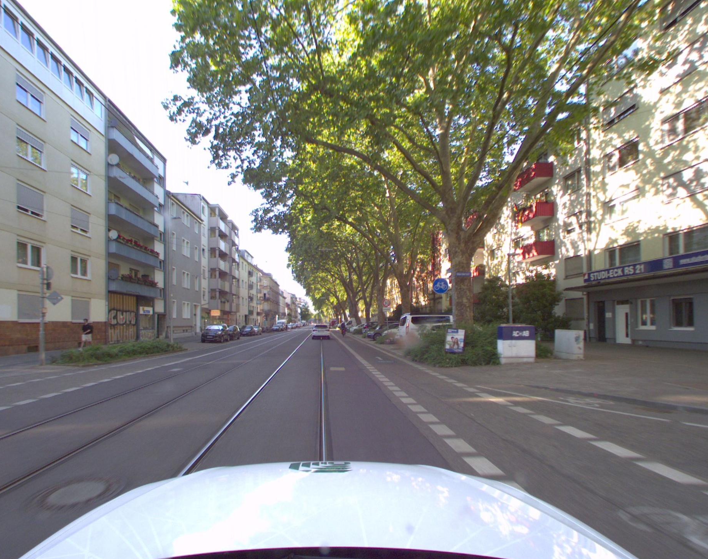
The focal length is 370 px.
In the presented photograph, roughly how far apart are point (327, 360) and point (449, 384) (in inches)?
243

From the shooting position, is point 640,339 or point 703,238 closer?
point 703,238

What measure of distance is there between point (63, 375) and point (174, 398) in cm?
630

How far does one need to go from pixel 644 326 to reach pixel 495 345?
1249 cm

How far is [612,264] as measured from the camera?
24263 millimetres

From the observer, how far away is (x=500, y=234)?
123 feet

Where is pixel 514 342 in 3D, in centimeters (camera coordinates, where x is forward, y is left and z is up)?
(1355, -548, -222)

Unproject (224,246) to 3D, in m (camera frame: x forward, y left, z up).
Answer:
(52.53, 18.78, 4.51)

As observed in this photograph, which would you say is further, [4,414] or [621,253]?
[621,253]

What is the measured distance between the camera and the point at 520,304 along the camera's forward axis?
26325 millimetres

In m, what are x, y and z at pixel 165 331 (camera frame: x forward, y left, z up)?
(34.01, 18.26, -4.89)

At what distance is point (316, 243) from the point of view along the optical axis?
129 feet

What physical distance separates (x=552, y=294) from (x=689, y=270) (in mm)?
8915

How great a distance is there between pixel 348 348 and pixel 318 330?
12.1m

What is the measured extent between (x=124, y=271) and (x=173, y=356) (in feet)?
52.0

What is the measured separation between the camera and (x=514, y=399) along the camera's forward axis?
7.67 metres

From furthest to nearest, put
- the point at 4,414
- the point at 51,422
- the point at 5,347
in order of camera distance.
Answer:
1. the point at 5,347
2. the point at 4,414
3. the point at 51,422

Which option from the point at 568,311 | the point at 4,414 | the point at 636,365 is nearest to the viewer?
the point at 4,414

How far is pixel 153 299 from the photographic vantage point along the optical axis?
32.1m

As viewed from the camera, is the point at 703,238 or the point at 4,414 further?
the point at 703,238

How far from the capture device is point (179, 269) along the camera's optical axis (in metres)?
38.3

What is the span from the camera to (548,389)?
9092 mm

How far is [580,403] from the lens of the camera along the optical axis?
743 centimetres
